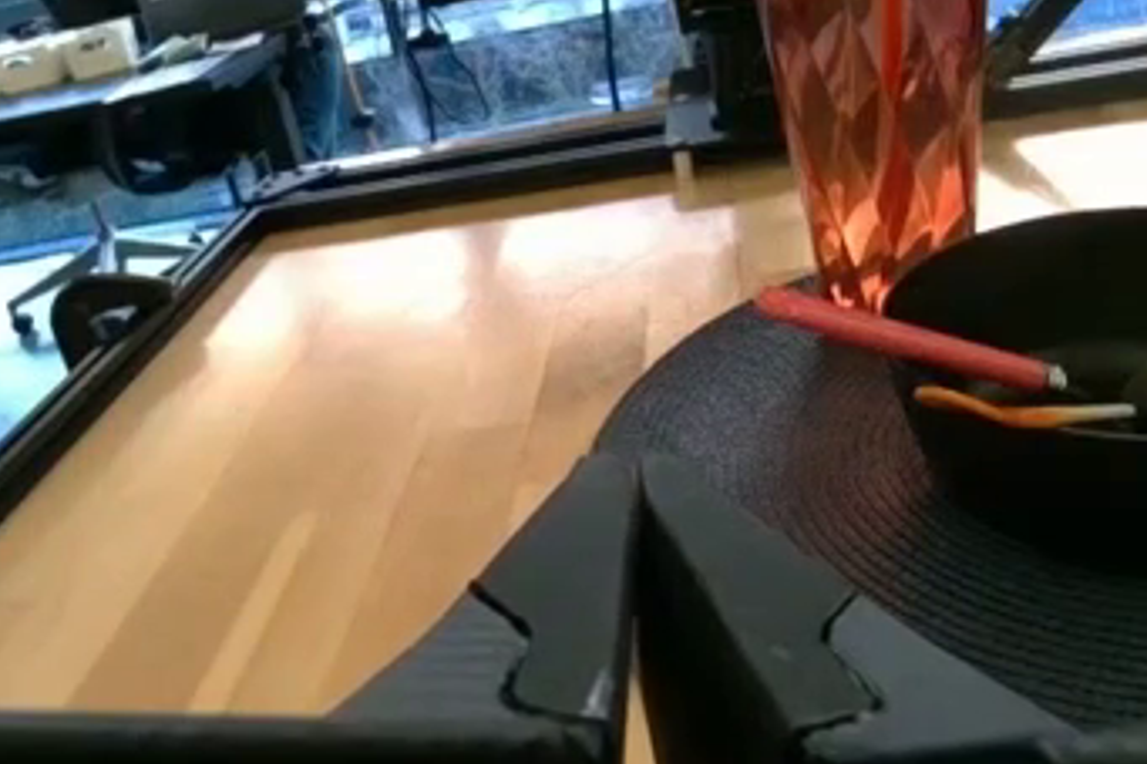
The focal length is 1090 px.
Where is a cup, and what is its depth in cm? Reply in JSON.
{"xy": [889, 149], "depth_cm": 43.3}
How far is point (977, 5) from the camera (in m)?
0.42
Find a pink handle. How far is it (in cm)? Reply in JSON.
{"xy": [842, 324], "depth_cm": 34.8}
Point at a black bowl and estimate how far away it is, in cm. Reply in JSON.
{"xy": [1091, 291], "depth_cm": 41.7}
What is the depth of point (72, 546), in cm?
46.3
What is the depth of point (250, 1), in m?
2.31
